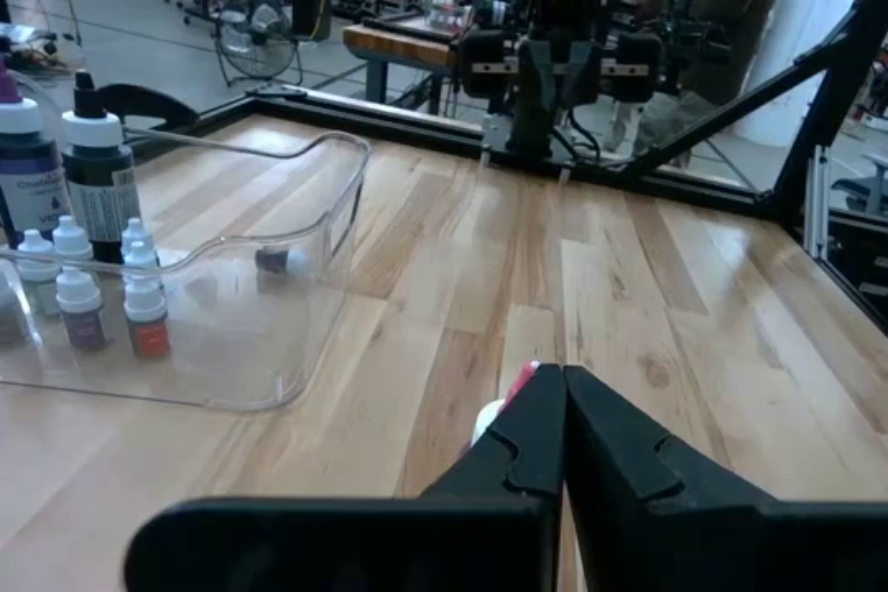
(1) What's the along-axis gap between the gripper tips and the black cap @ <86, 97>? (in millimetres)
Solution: 230 millimetres
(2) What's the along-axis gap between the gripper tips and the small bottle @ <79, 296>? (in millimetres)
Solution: 154 millimetres
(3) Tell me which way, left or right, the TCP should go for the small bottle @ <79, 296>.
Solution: left
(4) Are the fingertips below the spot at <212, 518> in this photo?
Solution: no
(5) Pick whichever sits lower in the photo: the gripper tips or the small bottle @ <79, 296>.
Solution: the gripper tips
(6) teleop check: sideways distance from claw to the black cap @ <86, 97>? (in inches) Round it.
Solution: 10 inches left
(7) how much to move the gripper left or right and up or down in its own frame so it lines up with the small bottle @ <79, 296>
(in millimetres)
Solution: 234 millimetres left / 33 millimetres down
